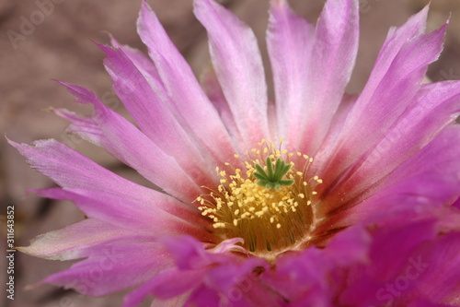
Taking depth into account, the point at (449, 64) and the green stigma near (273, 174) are 9 cm apart.
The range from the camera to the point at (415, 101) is 16 cm.
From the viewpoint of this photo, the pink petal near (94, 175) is 16 cm away.
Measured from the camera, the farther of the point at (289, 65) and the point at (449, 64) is the point at (449, 64).
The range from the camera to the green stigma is 17 cm.
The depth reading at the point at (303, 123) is 18 cm.
